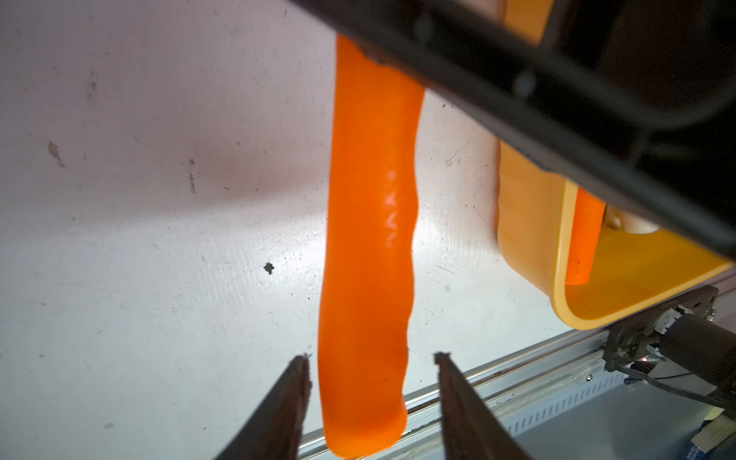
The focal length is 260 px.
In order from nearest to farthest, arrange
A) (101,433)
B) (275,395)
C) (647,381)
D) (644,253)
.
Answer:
(275,395) < (101,433) < (644,253) < (647,381)

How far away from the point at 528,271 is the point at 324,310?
6.24 inches

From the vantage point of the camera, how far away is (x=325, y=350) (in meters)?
0.08

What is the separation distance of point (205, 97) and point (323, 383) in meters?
0.14

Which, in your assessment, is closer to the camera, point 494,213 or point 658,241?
point 494,213

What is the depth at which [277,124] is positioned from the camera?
146 mm

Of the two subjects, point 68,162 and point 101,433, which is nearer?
point 68,162

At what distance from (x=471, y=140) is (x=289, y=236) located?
142 millimetres

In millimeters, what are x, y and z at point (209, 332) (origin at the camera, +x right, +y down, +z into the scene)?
(-106, 66, 172)

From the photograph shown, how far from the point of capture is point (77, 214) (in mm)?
132

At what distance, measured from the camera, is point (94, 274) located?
0.467 feet

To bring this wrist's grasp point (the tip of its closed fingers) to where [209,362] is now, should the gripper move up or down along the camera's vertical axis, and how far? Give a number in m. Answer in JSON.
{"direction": "down", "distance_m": 0.038}

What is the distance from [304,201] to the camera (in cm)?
16.4

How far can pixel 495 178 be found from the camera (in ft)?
0.66

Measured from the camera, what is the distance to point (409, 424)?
263mm

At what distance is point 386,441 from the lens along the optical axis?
8.5 cm

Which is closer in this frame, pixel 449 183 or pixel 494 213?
pixel 449 183

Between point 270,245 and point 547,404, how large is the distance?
1.287ft

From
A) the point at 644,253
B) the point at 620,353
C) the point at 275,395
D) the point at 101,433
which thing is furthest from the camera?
the point at 620,353

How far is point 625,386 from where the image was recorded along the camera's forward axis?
382 mm

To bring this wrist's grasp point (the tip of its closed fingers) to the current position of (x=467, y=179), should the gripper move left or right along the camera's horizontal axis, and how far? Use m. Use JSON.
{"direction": "right", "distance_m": 0.075}

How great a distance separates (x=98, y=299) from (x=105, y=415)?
8.2 cm

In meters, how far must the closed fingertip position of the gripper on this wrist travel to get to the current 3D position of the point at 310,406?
0.16

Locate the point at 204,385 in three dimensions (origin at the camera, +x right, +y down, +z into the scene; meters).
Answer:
(-0.116, 0.105, 0.182)

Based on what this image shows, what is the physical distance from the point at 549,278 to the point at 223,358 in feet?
0.72

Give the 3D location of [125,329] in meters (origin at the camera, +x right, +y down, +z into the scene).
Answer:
(-0.147, 0.058, 0.156)

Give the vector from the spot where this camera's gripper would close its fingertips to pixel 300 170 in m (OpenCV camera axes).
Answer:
(-0.042, -0.082, 0.063)
